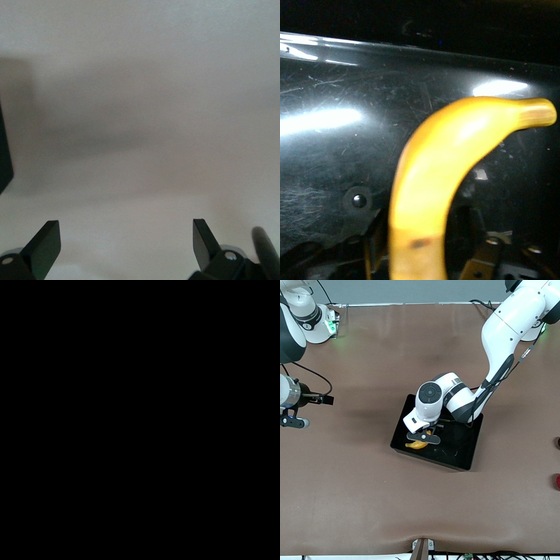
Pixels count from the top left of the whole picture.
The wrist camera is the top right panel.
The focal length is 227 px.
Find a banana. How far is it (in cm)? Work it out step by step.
Pixel: (441, 164)
Edge pixels: (389, 266), (504, 98)
Apparent span = sqrt((504 - 389)^2 + (266 - 98)^2) = 204 px
Real span: about 12.0 cm
Depth = focal length * real span / apparent span = 227 * 12.0 / 204 = 13.4 cm
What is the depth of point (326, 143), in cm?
15.5
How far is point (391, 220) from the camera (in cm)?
12.7
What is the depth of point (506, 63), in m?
0.153
